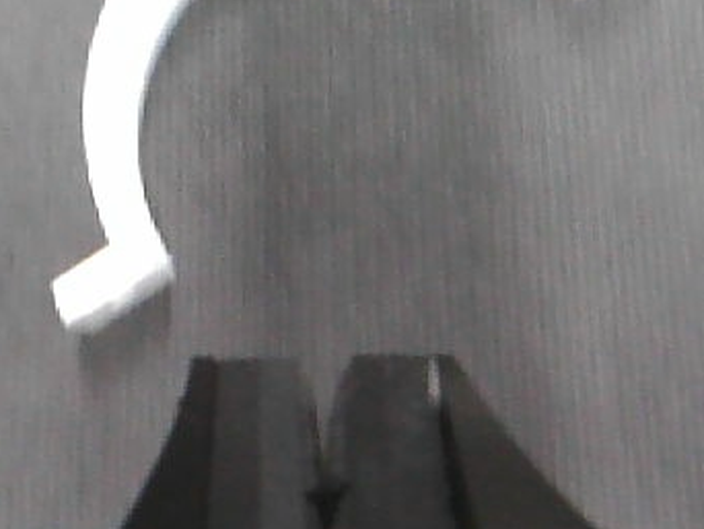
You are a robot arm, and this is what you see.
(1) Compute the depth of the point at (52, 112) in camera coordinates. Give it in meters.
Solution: Depth: 0.21m.
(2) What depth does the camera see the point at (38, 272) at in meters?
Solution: About 0.21m.
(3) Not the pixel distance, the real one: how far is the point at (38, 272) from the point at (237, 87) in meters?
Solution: About 0.06m, straight-line.
